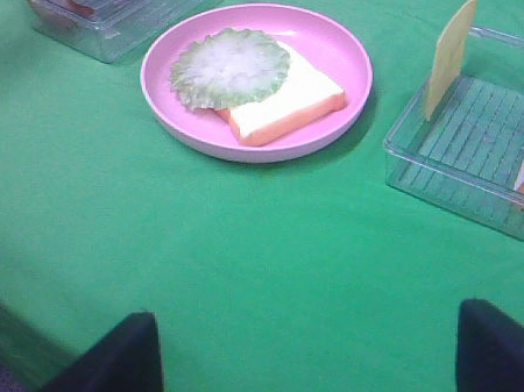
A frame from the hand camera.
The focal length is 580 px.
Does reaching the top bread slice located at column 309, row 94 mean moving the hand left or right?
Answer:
Right
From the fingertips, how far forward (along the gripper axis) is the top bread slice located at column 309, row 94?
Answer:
16.0 inches
